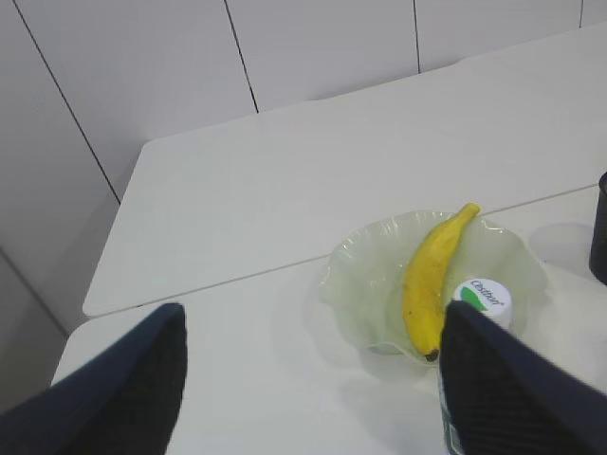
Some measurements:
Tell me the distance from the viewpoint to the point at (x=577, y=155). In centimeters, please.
68.1 centimeters.
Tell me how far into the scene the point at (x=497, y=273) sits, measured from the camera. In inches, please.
19.4 inches.
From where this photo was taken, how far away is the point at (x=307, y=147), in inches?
35.0 inches.
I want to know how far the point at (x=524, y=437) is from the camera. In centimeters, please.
7.8 centimeters.
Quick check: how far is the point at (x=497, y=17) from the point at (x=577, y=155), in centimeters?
50.8 centimeters.
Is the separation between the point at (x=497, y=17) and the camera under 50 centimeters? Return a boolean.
False
